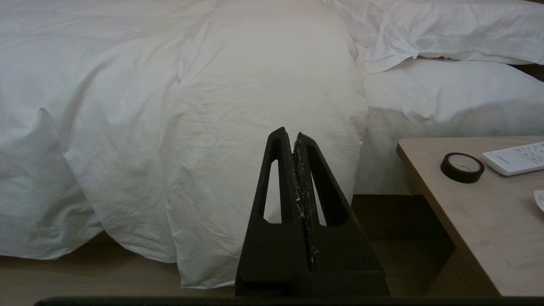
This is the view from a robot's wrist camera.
Where along the depth axis is the point at [308, 66], counting from the camera in inches?
about 19.0 inches
Where along the depth axis is the point at [299, 37], counting from the camera in inches?
about 20.4 inches
Where along the depth axis is the small black tape roll at [462, 167], counting from the camera in inches?
about 16.7 inches
Where along the depth axis is the point at [384, 94], counting from the camera in inches?
about 21.2 inches
Where along the depth axis is the point at [240, 65], counting from the camera in inches?
about 19.1 inches
